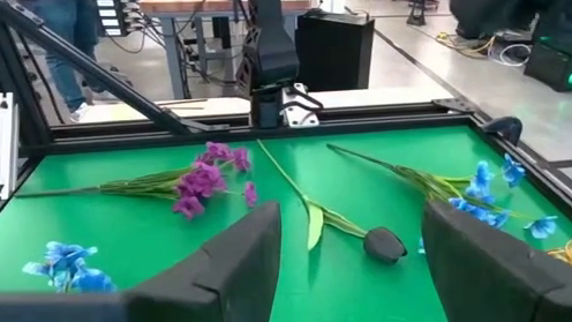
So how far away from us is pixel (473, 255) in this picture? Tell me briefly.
Roughly 7.5 cm.
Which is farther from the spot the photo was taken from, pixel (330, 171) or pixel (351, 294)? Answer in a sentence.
Pixel (330, 171) is further.
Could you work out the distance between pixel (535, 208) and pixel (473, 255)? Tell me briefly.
Just about 48.0 cm.
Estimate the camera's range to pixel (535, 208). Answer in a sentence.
It's about 46.0 cm away.
